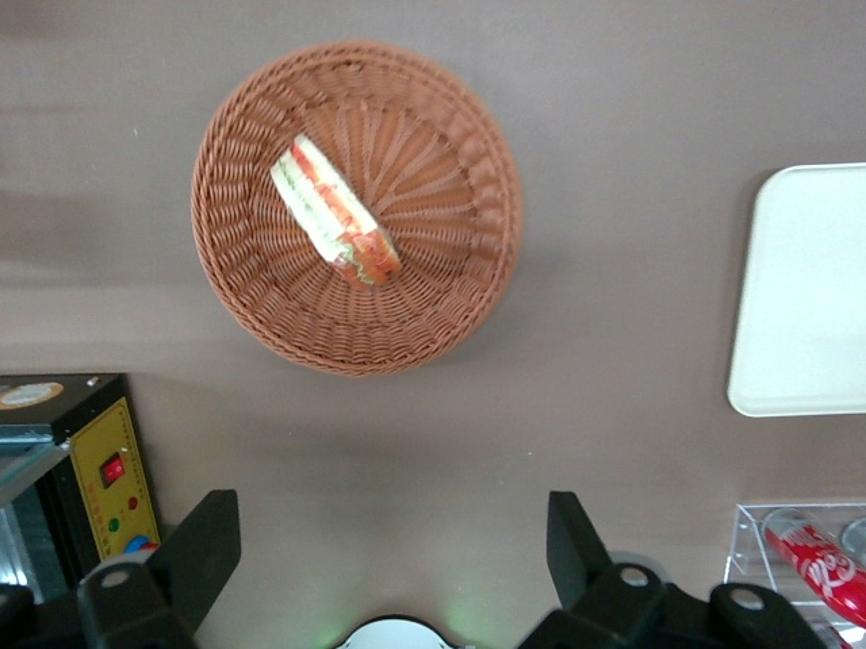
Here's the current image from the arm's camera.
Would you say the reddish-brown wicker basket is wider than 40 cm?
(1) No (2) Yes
1
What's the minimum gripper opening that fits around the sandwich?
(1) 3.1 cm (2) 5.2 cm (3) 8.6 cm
2
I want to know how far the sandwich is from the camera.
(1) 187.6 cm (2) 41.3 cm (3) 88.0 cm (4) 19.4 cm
2
